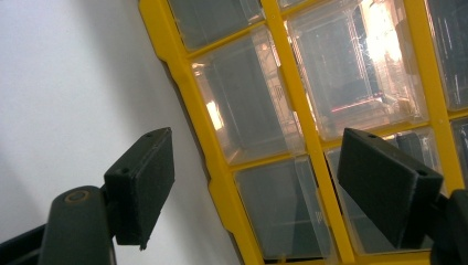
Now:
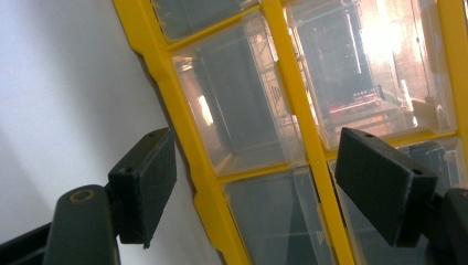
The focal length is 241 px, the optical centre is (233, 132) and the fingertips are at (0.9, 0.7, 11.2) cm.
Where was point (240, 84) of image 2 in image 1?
[248, 87]
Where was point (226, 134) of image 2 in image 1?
[235, 131]
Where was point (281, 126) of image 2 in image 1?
[284, 124]
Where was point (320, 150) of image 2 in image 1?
[317, 141]
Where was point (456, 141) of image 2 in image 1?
[428, 130]
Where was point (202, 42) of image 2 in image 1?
[216, 51]
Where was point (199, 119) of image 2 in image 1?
[213, 117]
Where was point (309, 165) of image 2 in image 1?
[308, 154]
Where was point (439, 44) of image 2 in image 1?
[410, 51]
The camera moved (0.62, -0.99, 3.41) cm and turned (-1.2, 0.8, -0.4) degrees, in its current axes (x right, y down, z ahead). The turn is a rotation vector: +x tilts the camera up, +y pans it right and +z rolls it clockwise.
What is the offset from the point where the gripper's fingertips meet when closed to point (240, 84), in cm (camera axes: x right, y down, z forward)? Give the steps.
Same point in image 1: (248, 87)
Lens distortion: small
Without the rotation = (248, 87) rotated by (1.2, -0.8, 0.4) degrees = (245, 82)
Parallax in x = 245 - 240 = 5 px, too small to triangulate
Estimated depth ≈ 19.0 cm
Right of the camera = (x - centre x) · depth / focal length = (240 - 233) · 19.0 / 241 = 0.6 cm
Down from the camera = (y - centre y) · depth / focal length = (84 - 132) · 19.0 / 241 = -3.8 cm
Offset = (right, down, depth) - fingertips = (0.6, -3.8, 19.0) - (0.9, 0.7, 11.2) = (-0.3, -4.5, 7.8) cm
Between the fingers? no
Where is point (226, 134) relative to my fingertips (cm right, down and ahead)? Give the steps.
Same point in image 1: (235, 131)
Lens distortion: small
Without the rotation = (235, 131) rotated by (1.2, -0.8, 0.4) degrees = (232, 126)
Parallax in y = 126 - 134 = -8 px, too small to triangulate
Estimated depth ≈ 20.5 cm
Right of the camera = (x - centre x) · depth / focal length = (226 - 233) · 20.5 / 241 = -0.6 cm
Down from the camera = (y - centre y) · depth / focal length = (134 - 132) · 20.5 / 241 = 0.2 cm
Offset = (right, down, depth) - fingertips = (-0.6, 0.2, 20.5) - (0.9, 0.7, 11.2) = (-1.5, -0.5, 9.3) cm
Between the fingers? no
